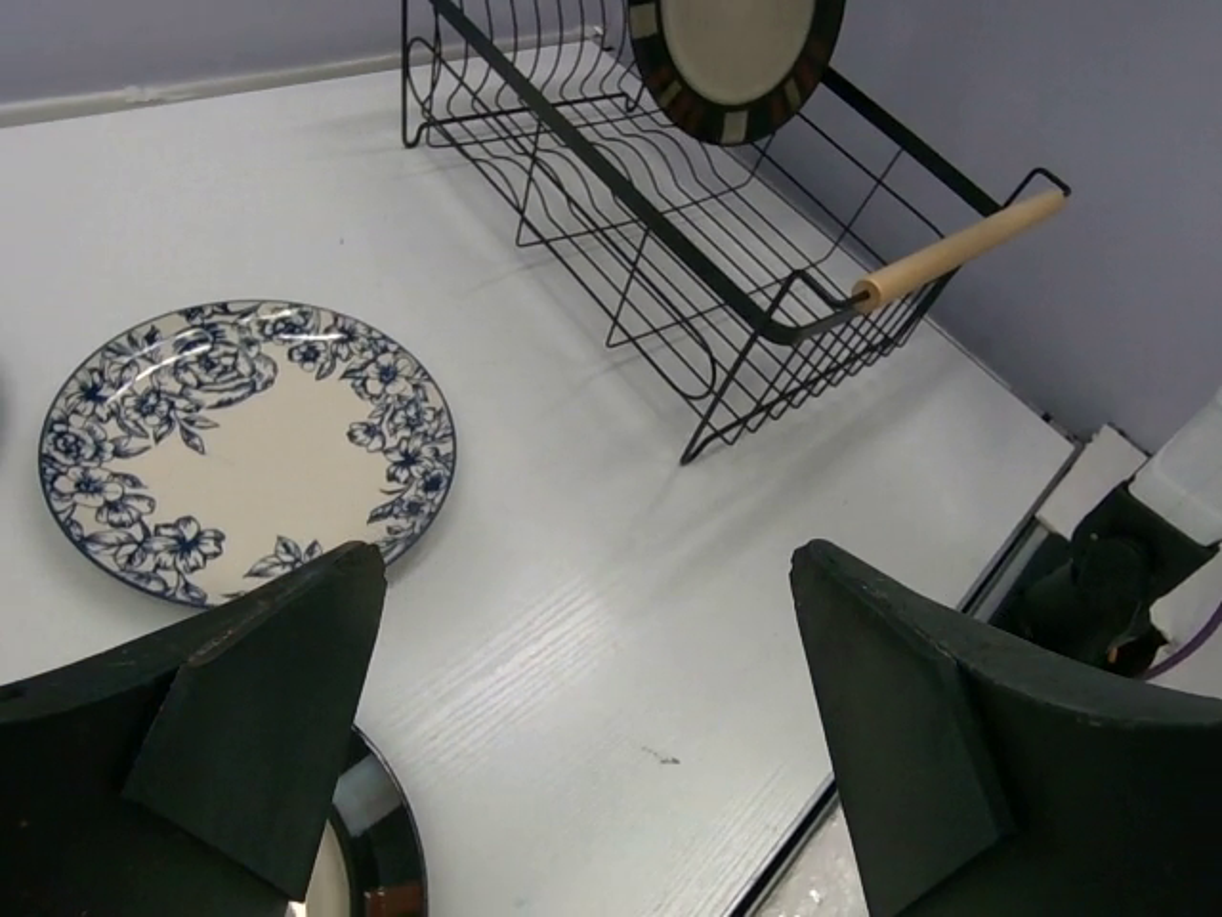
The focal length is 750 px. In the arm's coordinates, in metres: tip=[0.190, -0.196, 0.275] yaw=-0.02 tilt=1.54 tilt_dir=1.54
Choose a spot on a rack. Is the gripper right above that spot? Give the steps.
Rack: pixel (783, 335)
Going straight down, the gripper lands at: (444, 831)
Error right in the image ≈ 0.145 m
Error up in the image ≈ 0.237 m
Image right, in the arm's axes = (cos(yaw), sin(yaw)) = (cos(-0.02), sin(-0.02)) = (1.000, -0.020)
Image up, in the arm's axes = (-sin(yaw), cos(yaw)) = (0.020, 1.000)
Move = error right · image right + error up · image up = 0.145 · (1.000, -0.020) + 0.237 · (0.020, 1.000) = (0.150, 0.234) m
Goal = tip + move = (0.190, -0.196) + (0.150, 0.234) = (0.340, 0.038) m
Length of the move = √(0.150² + 0.234²) = 0.278 m
Lined up (within 0.02 m)? 0.278 ≥ 0.02, so no
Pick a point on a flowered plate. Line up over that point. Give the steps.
Flowered plate: pixel (235, 440)
Going straight down, the gripper lands at: (444, 831)
Error right in the image ≈ -0.147 m
Error up in the image ≈ 0.200 m
Image right, in the arm's axes = (cos(yaw), sin(yaw)) = (cos(-0.02), sin(-0.02)) = (1.000, -0.020)
Image up, in the arm's axes = (-sin(yaw), cos(yaw)) = (0.020, 1.000)
Move = error right · image right + error up · image up = -0.147 · (1.000, -0.020) + 0.200 · (0.020, 1.000) = (-0.143, 0.203) m
Goal = tip + move = (0.190, -0.196) + (-0.143, 0.203) = (0.047, 0.007) m
Length of the move = √((-0.143)² + 0.203²) = 0.248 m
Lined up already (within 0.02 m)? 0.248 ≥ 0.02, so no
